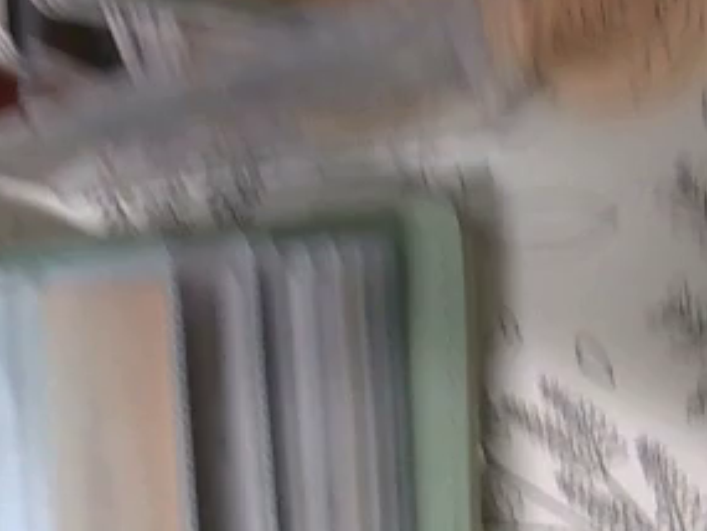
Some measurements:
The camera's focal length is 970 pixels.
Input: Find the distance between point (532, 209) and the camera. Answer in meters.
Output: 0.145 meters
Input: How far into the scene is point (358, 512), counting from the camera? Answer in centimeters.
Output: 14.7 centimeters
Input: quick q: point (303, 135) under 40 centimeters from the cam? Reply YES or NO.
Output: YES
